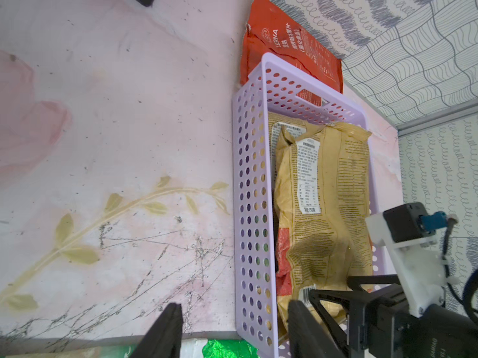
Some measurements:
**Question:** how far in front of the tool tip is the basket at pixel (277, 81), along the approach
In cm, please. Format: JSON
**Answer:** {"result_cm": 28.3}

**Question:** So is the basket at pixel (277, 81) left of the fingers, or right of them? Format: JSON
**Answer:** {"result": "right"}

